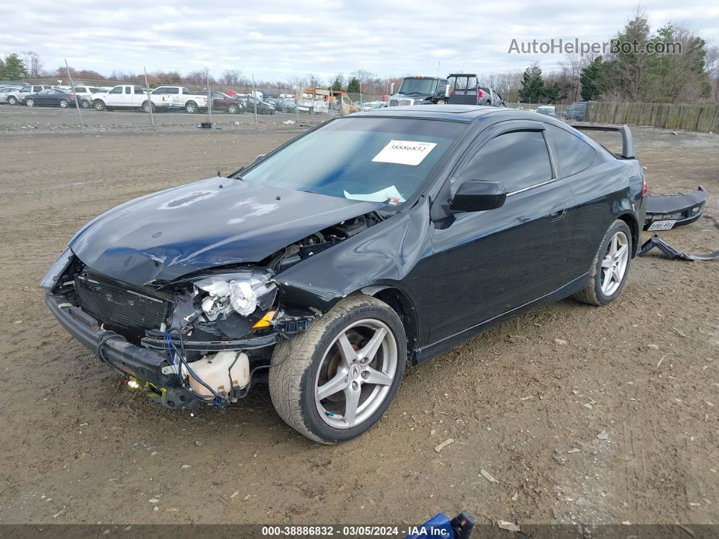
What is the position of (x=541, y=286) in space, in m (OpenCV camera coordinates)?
(1.35, 0.13, 4.14)

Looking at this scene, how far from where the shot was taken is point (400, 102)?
23.9 meters

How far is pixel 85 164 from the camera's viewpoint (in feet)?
40.4

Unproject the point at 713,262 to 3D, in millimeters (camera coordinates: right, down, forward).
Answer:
(4048, -78, 6394)

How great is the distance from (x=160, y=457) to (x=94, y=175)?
31.4 feet

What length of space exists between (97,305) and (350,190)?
5.41 feet

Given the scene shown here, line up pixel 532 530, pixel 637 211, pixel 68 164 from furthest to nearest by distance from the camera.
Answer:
1. pixel 68 164
2. pixel 637 211
3. pixel 532 530

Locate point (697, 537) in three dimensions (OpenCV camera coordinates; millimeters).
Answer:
(1499, 1191, 2482)

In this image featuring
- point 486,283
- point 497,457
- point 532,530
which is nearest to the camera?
point 532,530

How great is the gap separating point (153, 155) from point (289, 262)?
41.6 ft

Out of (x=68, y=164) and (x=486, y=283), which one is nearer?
(x=486, y=283)

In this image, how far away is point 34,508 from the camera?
2.57m

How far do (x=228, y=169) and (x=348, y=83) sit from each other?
46777 mm

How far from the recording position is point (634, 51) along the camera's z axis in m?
42.1

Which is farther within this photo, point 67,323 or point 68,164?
point 68,164

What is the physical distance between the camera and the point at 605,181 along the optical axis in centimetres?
464

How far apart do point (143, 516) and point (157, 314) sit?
948 millimetres

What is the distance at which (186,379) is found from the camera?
2.65m

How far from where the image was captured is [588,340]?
444 centimetres

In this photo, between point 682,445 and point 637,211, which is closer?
point 682,445

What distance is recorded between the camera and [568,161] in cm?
442

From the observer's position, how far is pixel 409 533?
2.40m

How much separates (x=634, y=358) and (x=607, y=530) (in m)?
1.92
